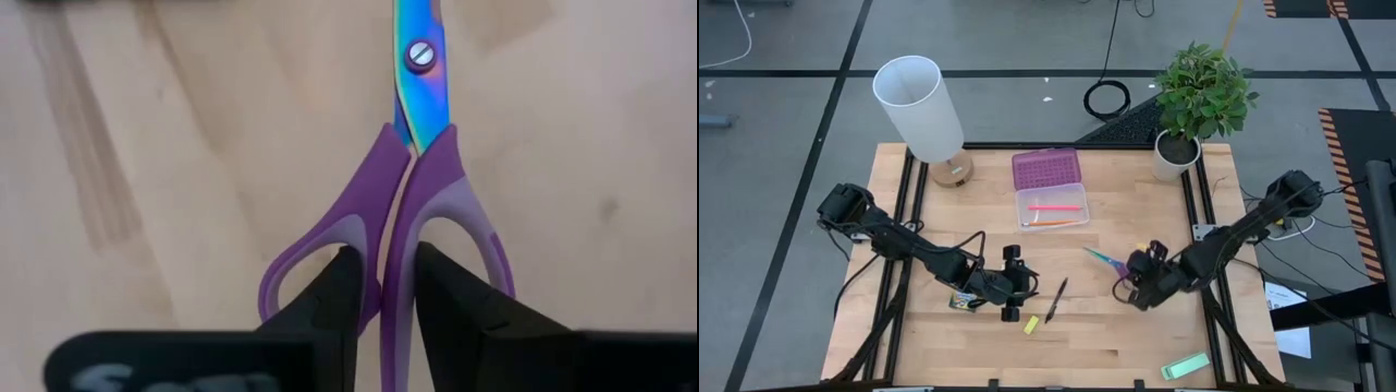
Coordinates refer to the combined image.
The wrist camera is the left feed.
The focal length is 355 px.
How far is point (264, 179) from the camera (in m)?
0.173
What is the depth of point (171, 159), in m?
0.177
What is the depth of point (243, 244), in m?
0.168
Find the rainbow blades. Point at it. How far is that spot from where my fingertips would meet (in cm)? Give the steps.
Where the fingertips would meet: pixel (384, 258), depth ≈ 10.9 cm
Rainbow blades: pixel (419, 75), depth ≈ 9.6 cm
Forward = object depth − fingertip depth = 9.6 − 10.9 = -1.3 cm
Right of the fingertips ≈ 0.8 cm
Down from the fingertips ≈ -5.2 cm
Total distance = √(forward² + right² + down²) = √((-1.3)² + 0.8² + (-5.2)²) = 5.4 cm
